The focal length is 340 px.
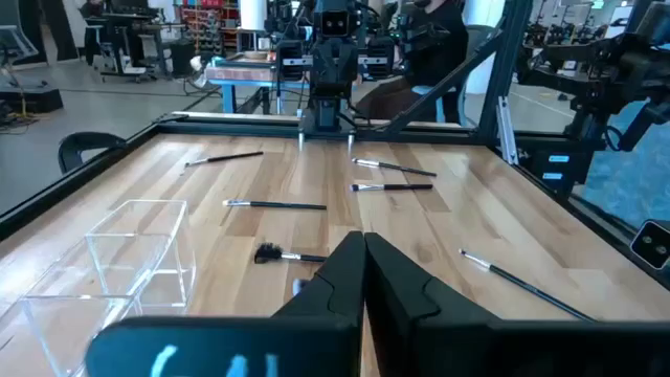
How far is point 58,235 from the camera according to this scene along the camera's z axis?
0.392 m

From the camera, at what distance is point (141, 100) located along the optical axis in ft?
13.379

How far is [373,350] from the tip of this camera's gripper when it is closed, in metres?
0.198

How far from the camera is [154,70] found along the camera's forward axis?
14.850 feet

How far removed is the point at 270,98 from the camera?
2775mm

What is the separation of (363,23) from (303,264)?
15.77 inches

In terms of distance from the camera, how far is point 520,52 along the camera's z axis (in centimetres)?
69.7

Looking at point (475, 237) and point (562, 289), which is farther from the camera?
point (475, 237)

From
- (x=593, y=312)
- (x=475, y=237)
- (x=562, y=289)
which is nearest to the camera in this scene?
(x=593, y=312)

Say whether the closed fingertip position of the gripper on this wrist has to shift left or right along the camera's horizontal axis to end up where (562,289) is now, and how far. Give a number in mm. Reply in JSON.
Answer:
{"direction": "right", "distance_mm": 223}

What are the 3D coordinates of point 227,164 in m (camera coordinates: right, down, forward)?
(-0.193, -0.048, 0.597)

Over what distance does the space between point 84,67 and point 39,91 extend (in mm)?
1363

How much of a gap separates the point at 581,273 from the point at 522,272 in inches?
2.65

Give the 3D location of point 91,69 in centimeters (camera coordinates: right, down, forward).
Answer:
(-337.3, -167.9, 459.9)

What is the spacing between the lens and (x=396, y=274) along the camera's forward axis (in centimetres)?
7.6

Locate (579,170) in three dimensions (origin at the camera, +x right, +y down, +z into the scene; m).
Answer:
(0.567, -0.051, 0.786)

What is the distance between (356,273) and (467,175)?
57.9 centimetres

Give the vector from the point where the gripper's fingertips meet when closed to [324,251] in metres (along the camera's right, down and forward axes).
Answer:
(-0.025, 0.049, 0.277)

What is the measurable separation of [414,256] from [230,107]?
1592 millimetres

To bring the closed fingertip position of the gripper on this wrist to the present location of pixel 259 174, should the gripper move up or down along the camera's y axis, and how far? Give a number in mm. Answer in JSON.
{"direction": "up", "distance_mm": 49}

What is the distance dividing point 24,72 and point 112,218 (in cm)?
512.6

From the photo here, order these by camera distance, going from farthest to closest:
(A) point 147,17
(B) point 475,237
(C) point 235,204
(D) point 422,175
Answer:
(A) point 147,17
(D) point 422,175
(C) point 235,204
(B) point 475,237

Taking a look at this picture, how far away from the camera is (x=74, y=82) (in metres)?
4.195

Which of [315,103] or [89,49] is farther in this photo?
[89,49]

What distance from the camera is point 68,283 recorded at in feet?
1.064

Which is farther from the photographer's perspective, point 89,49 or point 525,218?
point 89,49

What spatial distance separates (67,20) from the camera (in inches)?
163.65
